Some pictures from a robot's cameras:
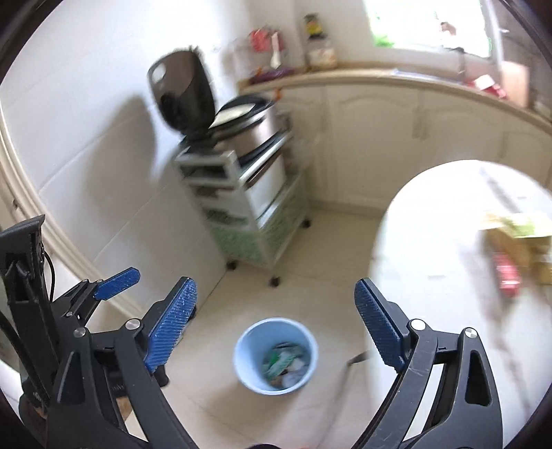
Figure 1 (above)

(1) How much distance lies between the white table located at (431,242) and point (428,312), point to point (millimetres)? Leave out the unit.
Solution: 83
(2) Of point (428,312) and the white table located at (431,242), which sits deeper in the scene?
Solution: white table located at (431,242)
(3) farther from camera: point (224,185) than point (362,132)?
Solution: no
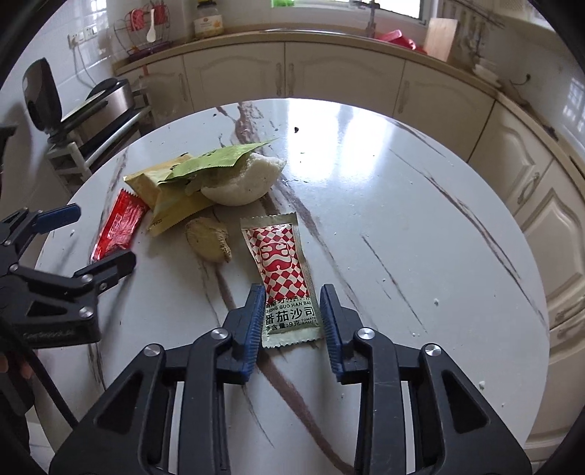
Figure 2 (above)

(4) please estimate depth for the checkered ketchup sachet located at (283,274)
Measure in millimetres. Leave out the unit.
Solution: 128
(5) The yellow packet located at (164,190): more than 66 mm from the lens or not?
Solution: yes
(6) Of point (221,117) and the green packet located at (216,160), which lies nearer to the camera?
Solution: green packet located at (216,160)
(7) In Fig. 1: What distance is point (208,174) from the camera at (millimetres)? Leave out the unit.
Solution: 706
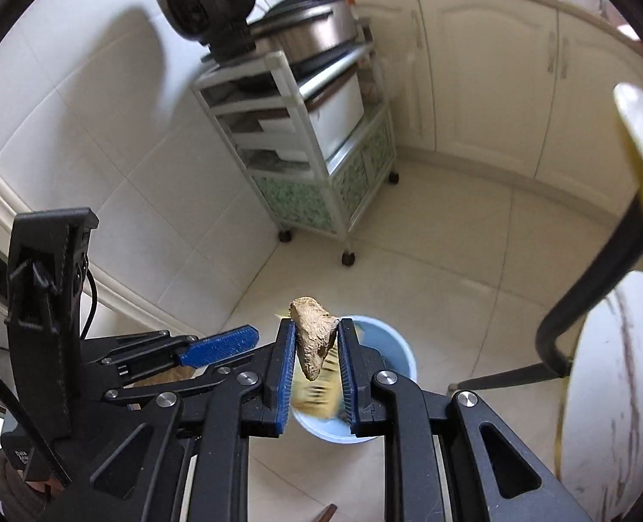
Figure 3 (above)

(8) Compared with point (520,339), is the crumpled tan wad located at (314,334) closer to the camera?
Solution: yes
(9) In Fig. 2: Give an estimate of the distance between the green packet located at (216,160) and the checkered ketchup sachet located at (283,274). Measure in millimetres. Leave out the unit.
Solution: 85
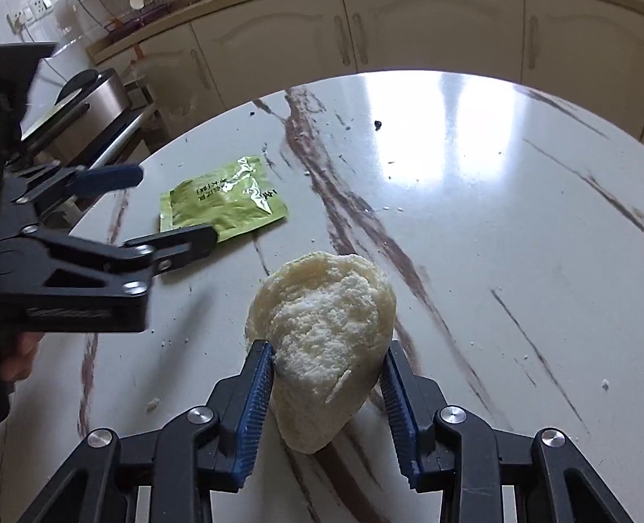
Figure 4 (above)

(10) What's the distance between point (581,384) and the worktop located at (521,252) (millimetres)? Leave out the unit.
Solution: 71
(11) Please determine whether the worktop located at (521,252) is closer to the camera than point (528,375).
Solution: no
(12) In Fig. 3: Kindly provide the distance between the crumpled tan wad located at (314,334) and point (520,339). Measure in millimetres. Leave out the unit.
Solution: 753
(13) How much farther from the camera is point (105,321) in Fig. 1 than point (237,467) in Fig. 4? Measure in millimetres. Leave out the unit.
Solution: 520
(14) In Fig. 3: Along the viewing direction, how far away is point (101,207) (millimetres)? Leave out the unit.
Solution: 449
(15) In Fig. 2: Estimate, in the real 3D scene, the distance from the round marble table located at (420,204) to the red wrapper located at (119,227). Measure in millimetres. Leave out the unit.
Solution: 251
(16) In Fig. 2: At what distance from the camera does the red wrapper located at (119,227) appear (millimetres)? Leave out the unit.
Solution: 143
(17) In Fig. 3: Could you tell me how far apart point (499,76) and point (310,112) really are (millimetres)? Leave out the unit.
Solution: 593
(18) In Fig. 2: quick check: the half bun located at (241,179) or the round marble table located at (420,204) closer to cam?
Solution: half bun
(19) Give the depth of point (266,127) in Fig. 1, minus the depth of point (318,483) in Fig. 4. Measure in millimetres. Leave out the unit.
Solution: 573
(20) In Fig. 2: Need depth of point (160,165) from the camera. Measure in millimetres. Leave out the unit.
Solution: 194
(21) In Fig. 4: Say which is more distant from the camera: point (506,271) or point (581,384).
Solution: point (506,271)
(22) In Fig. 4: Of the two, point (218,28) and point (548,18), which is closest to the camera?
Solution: point (548,18)
